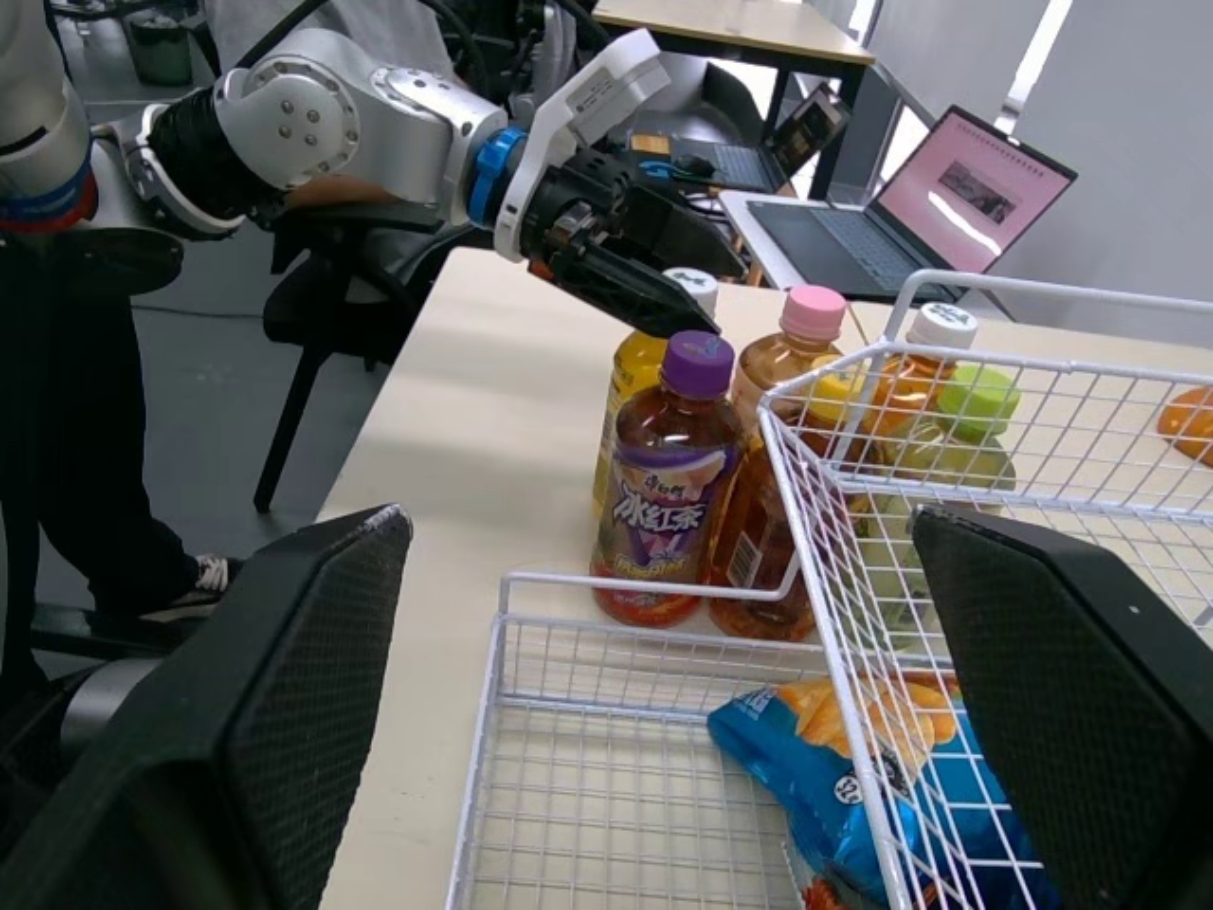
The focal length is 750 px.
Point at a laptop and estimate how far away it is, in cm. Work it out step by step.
Position in the image: (971, 188)
Edge pixels: (797, 270), (1040, 155)
Size in pixels = sqrt((1040 - 797)^2 + (270 - 155)^2) = 269 px
Real size ≈ 35.5 cm
Depth = focal length * real size / size in pixels = 750 * 35.5 / 269 = 99.0 cm
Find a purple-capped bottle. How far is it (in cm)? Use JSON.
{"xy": [675, 454], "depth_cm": 31.1}
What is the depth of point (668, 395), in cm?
31.6
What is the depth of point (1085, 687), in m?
0.068
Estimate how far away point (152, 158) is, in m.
0.354
